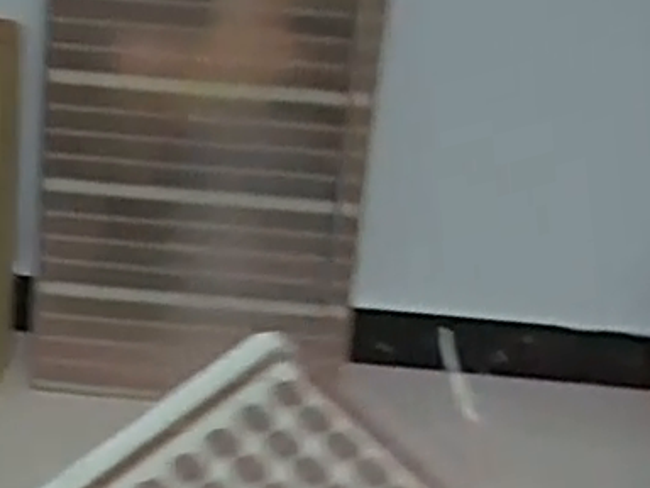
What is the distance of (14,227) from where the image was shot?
4.929 ft

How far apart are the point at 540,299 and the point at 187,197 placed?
2.056ft

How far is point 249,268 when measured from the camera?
5.028ft

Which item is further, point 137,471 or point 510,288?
point 510,288

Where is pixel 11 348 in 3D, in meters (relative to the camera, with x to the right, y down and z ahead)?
(-0.435, 0.144, 1.519)

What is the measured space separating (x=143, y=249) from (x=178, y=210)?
7.3 cm

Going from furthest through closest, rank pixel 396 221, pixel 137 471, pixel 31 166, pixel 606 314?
pixel 396 221 > pixel 606 314 > pixel 31 166 > pixel 137 471

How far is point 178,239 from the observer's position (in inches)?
60.19

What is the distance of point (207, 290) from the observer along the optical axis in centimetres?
153.8

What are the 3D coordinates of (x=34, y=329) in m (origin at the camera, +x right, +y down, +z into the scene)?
(-0.403, 0.118, 1.528)

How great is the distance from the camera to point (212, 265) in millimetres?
1532

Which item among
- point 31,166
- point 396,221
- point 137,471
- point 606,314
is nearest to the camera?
point 137,471

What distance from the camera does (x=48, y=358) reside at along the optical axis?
153.2 centimetres

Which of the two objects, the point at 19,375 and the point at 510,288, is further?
the point at 510,288

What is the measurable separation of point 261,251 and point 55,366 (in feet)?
1.088

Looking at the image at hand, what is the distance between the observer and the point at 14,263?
1511mm

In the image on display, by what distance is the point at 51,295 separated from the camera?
152.2 cm

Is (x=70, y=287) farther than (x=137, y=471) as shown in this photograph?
Yes

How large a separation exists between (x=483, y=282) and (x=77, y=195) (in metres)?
0.721

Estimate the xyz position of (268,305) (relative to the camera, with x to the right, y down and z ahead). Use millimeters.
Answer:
(-78, 84, 1535)

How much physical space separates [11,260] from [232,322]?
1.042 feet

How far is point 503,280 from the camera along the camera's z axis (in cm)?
187.7

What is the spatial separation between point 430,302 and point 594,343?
0.293 meters
